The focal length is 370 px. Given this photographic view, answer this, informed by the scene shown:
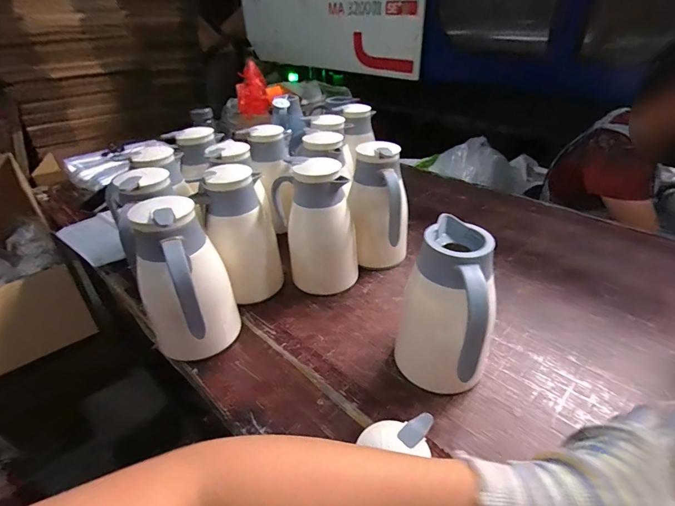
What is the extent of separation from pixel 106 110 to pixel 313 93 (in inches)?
53.53

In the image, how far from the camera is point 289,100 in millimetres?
1192

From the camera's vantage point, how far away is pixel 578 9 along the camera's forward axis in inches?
57.88

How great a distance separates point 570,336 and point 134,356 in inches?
43.84

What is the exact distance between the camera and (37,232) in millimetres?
1118

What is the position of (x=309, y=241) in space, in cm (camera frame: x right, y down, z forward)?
(-5.3, -2.2, 70.4)

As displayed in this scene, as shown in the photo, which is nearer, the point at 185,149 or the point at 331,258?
the point at 331,258

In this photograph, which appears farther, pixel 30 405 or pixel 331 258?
pixel 30 405

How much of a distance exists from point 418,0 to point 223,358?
191.2cm

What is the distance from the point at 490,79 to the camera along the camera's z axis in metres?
1.886

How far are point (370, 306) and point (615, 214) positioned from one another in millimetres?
962

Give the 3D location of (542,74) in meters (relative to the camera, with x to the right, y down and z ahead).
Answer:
(0.932, -0.814, 1.701)

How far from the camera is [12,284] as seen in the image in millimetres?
1026

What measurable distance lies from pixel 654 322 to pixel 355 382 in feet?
1.830

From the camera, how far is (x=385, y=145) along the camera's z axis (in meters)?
0.716

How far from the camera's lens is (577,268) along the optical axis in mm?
838

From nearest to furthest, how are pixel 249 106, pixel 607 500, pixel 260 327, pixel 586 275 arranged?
pixel 607 500
pixel 260 327
pixel 586 275
pixel 249 106

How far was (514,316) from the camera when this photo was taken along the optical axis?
26.96 inches

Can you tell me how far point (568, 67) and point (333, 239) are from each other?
1.559 m

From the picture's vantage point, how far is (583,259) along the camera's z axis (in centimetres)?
86.5

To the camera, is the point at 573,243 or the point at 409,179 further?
the point at 409,179

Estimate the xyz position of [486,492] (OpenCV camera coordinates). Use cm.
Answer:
(8.5, 13.7, 21.3)

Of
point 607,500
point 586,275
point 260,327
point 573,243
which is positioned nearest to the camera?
point 607,500
